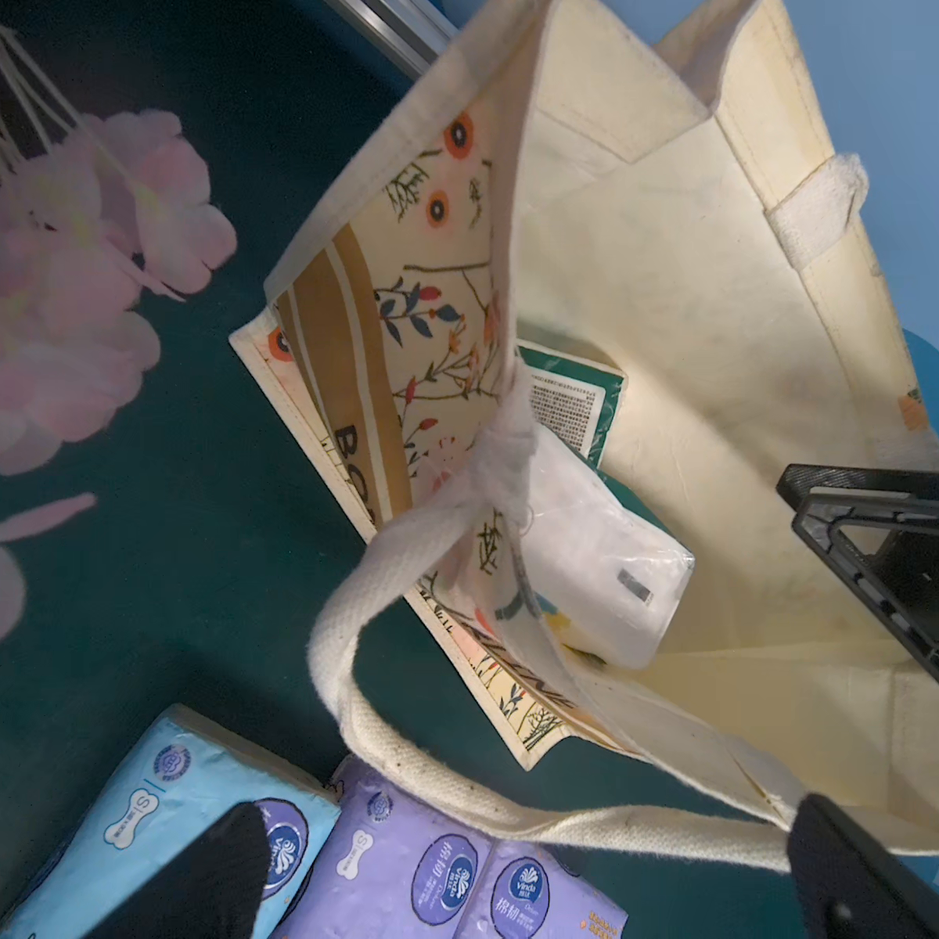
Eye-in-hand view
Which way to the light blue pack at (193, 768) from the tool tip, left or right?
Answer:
Looks like left.
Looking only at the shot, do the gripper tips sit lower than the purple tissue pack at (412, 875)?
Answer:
No.
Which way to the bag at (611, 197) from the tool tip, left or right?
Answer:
Looks like right.
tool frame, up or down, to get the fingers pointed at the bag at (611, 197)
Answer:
To aim directly at the bag at (611, 197), the end effector must shift, in its own frame, up.
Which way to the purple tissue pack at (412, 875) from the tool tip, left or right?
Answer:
Looks like left.
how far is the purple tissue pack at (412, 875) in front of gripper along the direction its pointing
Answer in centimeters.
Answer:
The purple tissue pack at (412, 875) is 11.1 cm ahead.
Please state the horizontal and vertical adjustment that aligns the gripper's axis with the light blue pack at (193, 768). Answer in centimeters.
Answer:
The sideways and vertical offset from the gripper's axis to the light blue pack at (193, 768) is 16.2 cm to the left and 13.4 cm down.
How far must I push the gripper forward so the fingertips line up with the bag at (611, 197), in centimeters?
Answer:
Approx. 21.2 cm.
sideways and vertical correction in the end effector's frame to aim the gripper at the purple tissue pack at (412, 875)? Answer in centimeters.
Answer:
To center the purple tissue pack at (412, 875) on the tool axis, the gripper moves 6.9 cm to the left and 22.9 cm down.
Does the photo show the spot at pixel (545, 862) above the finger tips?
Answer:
No.
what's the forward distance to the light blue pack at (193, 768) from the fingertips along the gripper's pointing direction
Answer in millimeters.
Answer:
104 mm in the pointing direction.
